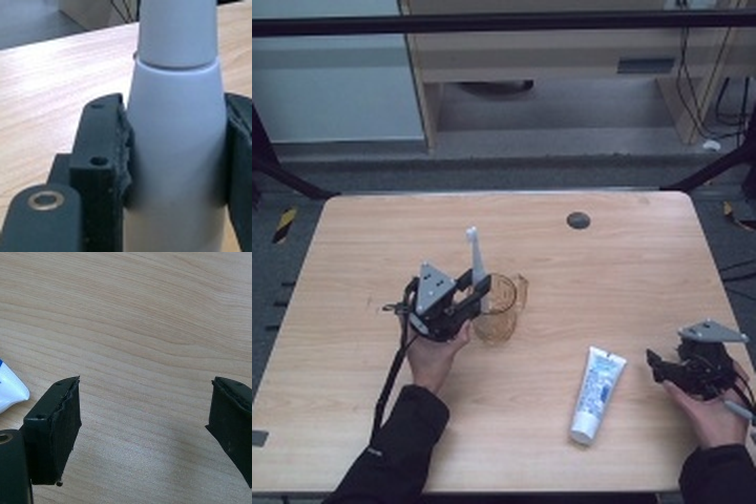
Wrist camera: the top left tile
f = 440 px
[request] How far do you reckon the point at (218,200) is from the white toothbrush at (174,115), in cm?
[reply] 2.3 centimeters
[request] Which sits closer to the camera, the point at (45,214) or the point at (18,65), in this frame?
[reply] the point at (45,214)
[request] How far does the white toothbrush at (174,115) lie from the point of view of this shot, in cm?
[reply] 8.8 centimeters
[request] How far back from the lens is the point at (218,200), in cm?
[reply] 9.7 centimeters
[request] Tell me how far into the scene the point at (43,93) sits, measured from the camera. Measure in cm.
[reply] 35.8 centimeters
